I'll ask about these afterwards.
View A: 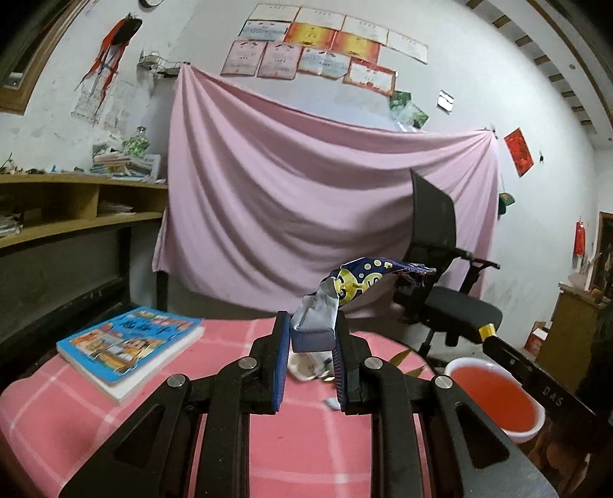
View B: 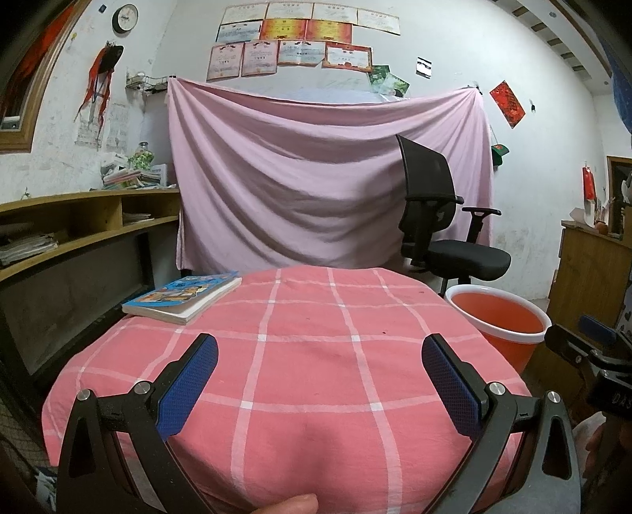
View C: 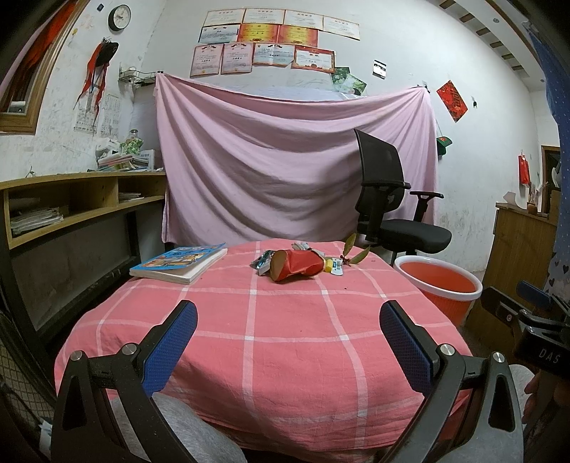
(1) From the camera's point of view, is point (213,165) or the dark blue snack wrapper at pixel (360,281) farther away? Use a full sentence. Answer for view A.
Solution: Given the dark blue snack wrapper at pixel (360,281) and point (213,165), the farther one from the lens is point (213,165).
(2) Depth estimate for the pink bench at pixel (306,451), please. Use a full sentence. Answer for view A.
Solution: The distance from the camera to the pink bench at pixel (306,451) is 160 millimetres.
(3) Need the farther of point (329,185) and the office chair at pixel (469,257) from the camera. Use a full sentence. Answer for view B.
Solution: For point (329,185) versus the office chair at pixel (469,257), the deeper object is point (329,185).
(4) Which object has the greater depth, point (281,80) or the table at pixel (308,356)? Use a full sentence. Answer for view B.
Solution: Seen from the camera, of point (281,80) and the table at pixel (308,356) the further one is point (281,80).
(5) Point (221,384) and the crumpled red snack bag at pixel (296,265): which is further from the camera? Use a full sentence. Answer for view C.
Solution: Of point (221,384) and the crumpled red snack bag at pixel (296,265), the one sitting further away is the crumpled red snack bag at pixel (296,265).
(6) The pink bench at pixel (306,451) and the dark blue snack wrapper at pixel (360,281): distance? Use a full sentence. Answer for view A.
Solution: The distance of the pink bench at pixel (306,451) from the dark blue snack wrapper at pixel (360,281) is about 166 millimetres.
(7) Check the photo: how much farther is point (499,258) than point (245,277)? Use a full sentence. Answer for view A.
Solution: The depth of point (499,258) minus the depth of point (245,277) comes out to 186 millimetres.
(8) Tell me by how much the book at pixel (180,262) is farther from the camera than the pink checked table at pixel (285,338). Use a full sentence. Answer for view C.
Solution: The book at pixel (180,262) is more remote from the camera than the pink checked table at pixel (285,338) by 146 millimetres.
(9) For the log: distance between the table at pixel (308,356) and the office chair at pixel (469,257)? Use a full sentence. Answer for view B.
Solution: The direct distance between the table at pixel (308,356) and the office chair at pixel (469,257) works out to 750 millimetres.
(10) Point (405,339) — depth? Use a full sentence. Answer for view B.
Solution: The camera sees point (405,339) at a depth of 273 millimetres.
